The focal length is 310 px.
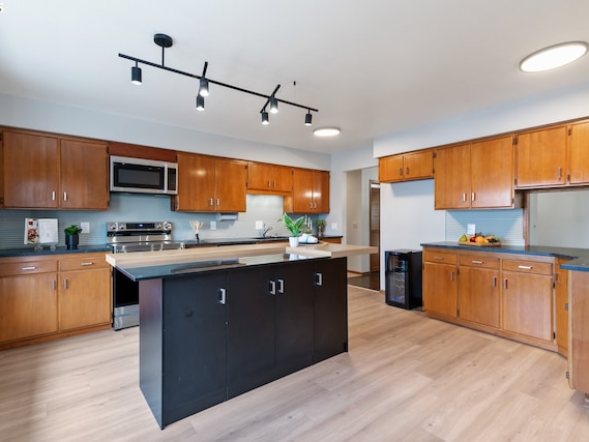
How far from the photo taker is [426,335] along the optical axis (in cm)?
341

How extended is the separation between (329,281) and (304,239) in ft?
1.94

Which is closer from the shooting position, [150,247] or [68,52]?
[68,52]

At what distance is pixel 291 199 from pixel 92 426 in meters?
4.39

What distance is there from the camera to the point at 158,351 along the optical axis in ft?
6.25

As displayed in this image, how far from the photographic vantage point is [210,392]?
2087 mm

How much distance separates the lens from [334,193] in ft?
20.8

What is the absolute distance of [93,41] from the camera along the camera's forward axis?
2246 millimetres

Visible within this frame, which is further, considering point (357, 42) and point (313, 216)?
point (313, 216)

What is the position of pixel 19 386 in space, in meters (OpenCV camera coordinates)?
(-2.14, 1.29, 2.33)

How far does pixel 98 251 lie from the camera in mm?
3479

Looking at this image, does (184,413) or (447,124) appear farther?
(447,124)

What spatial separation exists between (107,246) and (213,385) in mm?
2391

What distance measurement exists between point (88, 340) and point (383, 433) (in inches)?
123

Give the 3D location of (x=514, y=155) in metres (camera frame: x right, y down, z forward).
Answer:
(2.49, -0.74, 3.51)

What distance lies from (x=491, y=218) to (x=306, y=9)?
3.44 m

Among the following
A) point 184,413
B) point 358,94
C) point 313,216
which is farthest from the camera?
point 313,216

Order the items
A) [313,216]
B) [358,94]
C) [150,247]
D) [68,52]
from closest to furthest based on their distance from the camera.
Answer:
[68,52] < [358,94] < [150,247] < [313,216]

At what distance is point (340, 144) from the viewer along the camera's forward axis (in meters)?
5.52

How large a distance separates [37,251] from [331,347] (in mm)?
3211

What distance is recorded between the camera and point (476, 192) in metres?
3.79

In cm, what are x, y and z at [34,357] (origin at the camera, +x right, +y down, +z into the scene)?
(-246, 129, 284)

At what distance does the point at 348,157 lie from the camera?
605 centimetres
